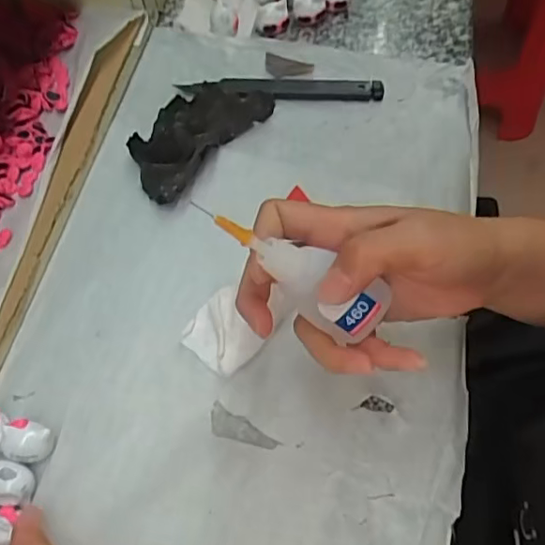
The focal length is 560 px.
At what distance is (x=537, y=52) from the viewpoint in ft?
4.457

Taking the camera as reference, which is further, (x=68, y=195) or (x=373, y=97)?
(x=373, y=97)

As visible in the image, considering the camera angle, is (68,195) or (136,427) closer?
(136,427)

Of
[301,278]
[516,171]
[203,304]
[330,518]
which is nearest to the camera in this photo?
[301,278]

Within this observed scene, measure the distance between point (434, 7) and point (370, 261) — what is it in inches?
12.70

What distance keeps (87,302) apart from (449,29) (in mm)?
343

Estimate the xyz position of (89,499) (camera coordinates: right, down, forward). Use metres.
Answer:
(-0.094, 0.116, 0.282)

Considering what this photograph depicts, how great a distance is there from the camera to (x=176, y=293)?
336mm

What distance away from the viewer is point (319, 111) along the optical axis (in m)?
0.407

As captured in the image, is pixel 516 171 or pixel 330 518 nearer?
pixel 330 518

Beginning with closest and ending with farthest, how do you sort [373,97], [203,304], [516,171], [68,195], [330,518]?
[330,518] < [203,304] < [68,195] < [373,97] < [516,171]

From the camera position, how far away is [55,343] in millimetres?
324

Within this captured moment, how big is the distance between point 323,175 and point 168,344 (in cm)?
15.0

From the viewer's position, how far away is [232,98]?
1.291 feet

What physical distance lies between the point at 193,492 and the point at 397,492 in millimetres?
102

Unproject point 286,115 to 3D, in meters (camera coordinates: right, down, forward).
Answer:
(0.010, -0.111, 0.403)

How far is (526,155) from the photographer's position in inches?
57.64

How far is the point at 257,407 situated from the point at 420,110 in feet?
0.805

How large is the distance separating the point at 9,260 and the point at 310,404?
20.0 centimetres

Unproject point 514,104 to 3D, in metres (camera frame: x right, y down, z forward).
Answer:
(0.575, -0.400, 1.387)

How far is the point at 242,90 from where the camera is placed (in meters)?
0.416

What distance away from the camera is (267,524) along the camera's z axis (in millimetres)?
274

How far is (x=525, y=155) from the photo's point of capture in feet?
4.803
